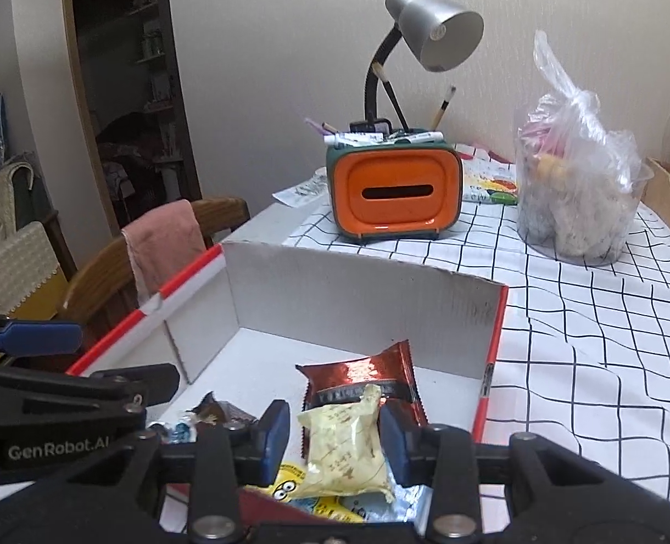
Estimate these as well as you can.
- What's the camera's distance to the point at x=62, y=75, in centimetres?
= 151.0
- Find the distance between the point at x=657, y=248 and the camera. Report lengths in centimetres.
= 53.8
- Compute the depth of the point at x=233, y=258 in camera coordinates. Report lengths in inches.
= 16.1
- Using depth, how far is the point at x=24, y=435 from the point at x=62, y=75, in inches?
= 85.1
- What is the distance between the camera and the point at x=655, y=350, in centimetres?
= 35.3
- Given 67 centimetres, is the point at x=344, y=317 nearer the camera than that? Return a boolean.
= True
